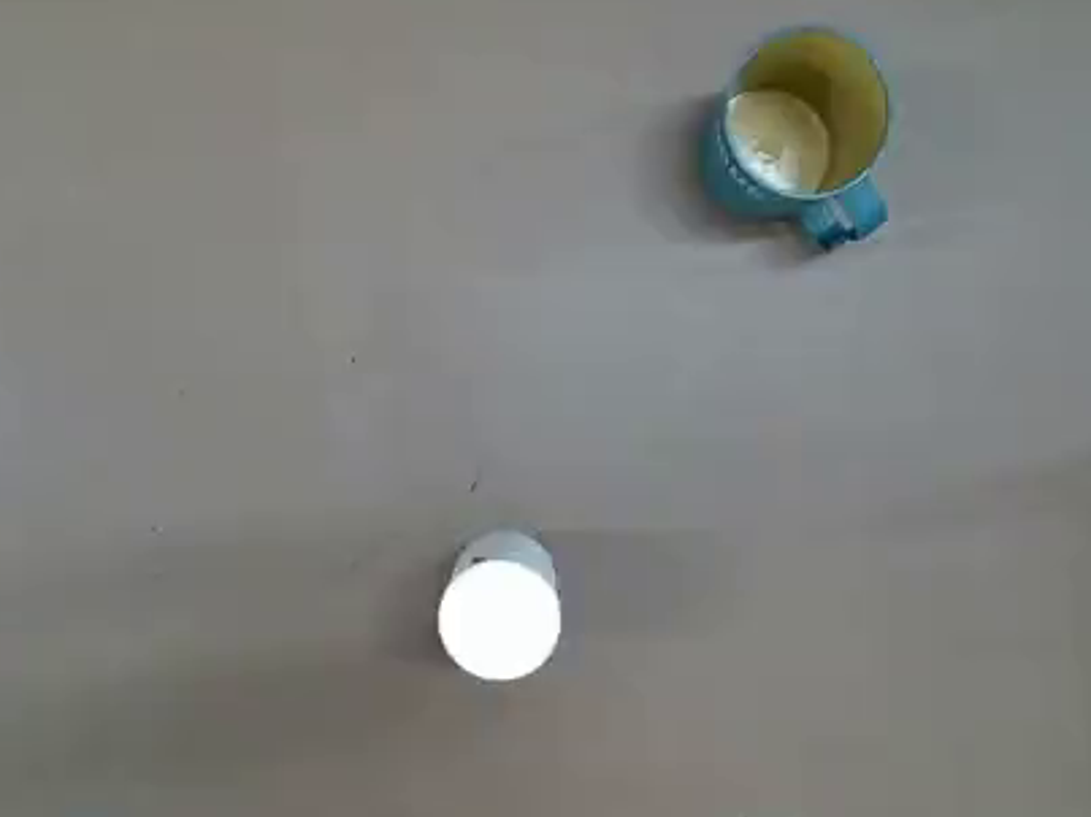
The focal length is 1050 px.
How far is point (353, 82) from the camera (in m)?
0.586
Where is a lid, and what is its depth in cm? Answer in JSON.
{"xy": [499, 612], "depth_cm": 49.3}
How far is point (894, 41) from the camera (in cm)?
57.4
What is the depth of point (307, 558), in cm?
60.7
